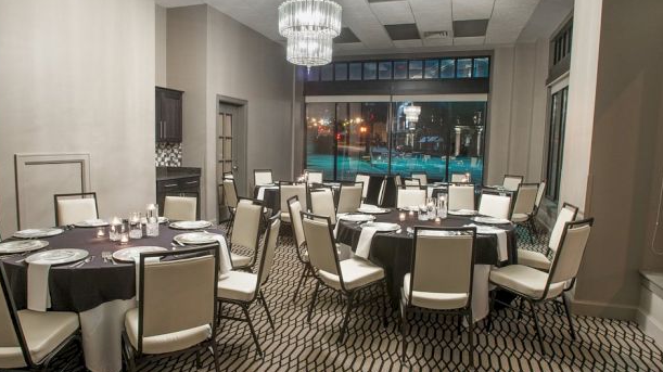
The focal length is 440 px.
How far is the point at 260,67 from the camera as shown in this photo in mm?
8908

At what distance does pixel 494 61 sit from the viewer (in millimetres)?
9854

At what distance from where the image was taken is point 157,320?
7.27 feet

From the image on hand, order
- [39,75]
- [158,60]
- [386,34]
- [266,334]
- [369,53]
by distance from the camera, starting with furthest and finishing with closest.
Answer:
1. [369,53]
2. [386,34]
3. [158,60]
4. [39,75]
5. [266,334]

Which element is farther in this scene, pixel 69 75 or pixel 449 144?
pixel 449 144

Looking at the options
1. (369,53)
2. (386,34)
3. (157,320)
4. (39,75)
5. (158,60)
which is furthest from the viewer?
(369,53)

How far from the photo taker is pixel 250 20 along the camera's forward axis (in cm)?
788

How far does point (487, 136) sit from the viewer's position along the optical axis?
10096mm

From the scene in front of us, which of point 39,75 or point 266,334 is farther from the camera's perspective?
point 39,75

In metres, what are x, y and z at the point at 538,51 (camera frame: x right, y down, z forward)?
(4.23, -2.75, 9.36)

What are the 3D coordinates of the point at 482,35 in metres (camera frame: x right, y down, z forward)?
(2.93, -2.94, 8.86)

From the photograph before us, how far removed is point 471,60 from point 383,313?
26.8ft

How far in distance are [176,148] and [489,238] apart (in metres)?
5.50

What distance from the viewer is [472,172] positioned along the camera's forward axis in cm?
1095

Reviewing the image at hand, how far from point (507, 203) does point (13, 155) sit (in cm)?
514

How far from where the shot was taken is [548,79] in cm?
874

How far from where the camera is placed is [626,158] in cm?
383

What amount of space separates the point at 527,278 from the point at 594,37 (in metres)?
2.16

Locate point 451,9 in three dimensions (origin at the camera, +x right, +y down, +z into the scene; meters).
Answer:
(1.92, -2.83, 7.24)

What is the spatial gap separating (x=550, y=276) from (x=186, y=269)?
2.46m

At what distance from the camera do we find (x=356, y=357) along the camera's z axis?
3094mm

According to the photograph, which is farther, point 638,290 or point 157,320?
point 638,290

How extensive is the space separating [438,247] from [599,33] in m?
2.41
